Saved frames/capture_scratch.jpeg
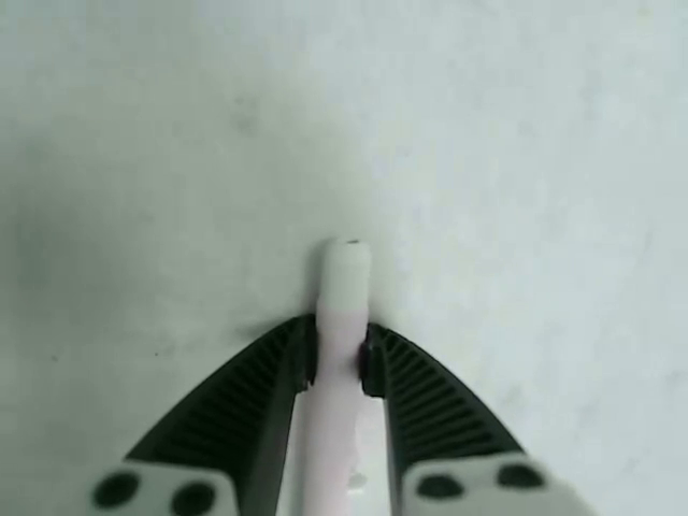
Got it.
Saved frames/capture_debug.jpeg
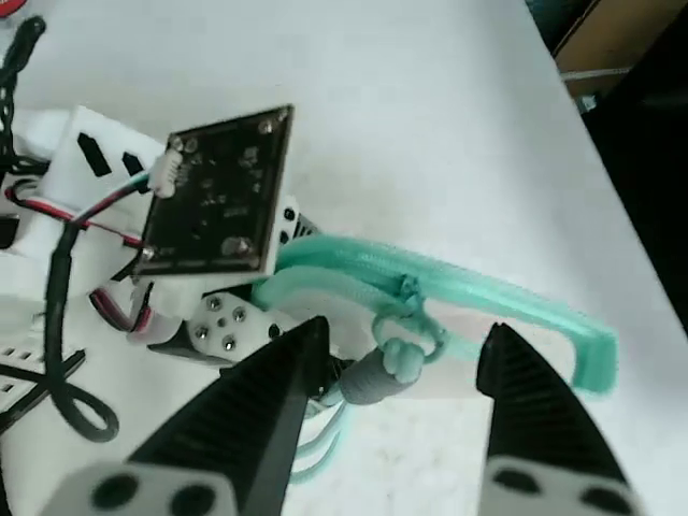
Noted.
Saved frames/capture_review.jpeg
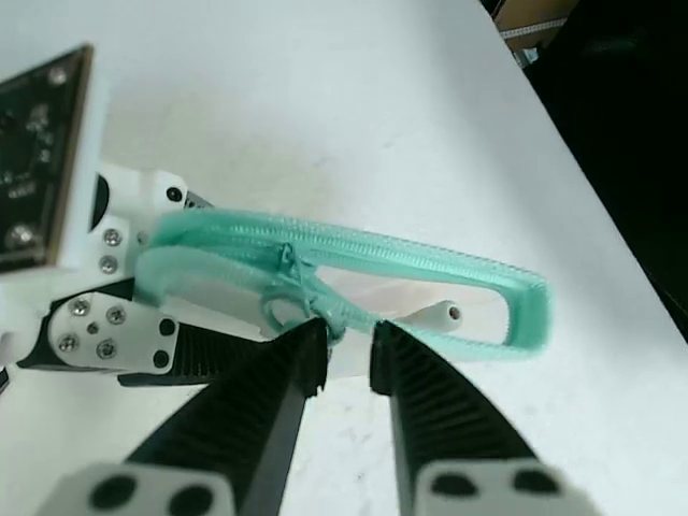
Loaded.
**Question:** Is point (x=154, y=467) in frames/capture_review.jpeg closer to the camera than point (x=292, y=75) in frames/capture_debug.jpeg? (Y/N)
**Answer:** Y.

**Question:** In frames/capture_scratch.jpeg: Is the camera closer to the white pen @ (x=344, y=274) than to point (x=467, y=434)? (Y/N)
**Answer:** N.

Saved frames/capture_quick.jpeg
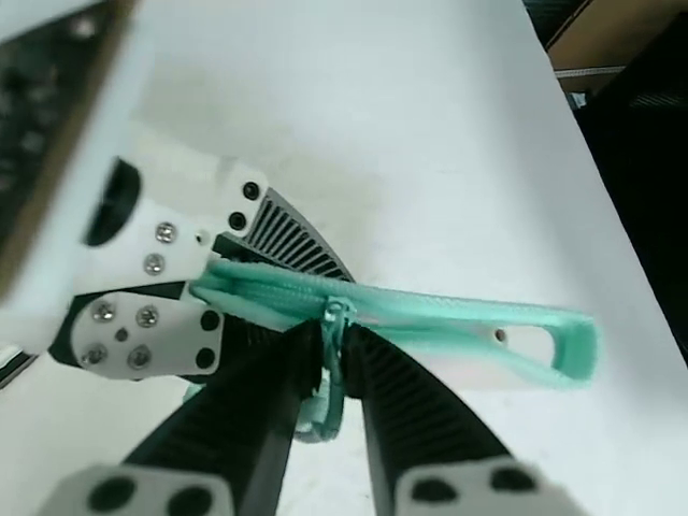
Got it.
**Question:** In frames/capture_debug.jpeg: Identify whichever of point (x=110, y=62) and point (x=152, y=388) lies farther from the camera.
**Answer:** Point (x=110, y=62).

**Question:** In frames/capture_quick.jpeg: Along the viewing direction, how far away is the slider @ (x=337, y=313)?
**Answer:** 145 mm.

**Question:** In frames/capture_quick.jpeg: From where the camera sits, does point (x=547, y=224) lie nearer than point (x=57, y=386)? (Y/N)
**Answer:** N.

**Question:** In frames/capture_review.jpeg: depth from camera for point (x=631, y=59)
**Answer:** 500 mm.

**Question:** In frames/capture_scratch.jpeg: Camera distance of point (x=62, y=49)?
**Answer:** 134 mm.

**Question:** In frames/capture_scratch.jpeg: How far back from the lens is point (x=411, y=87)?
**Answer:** 142 mm.

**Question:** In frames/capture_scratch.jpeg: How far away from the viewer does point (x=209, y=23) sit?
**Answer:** 135 mm.

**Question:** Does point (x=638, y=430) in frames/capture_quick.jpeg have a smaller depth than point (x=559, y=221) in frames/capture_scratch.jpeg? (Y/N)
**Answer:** N.

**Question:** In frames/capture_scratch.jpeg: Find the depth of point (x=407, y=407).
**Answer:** 99 mm.

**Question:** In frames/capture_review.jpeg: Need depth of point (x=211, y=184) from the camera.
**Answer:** 381 mm.

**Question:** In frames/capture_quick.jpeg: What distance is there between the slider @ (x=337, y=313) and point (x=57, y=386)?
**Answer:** 229 mm.

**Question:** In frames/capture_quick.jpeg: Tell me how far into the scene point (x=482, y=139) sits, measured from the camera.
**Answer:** 472 mm.

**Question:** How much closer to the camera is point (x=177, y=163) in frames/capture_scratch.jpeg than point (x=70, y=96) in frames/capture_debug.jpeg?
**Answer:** 237 mm.

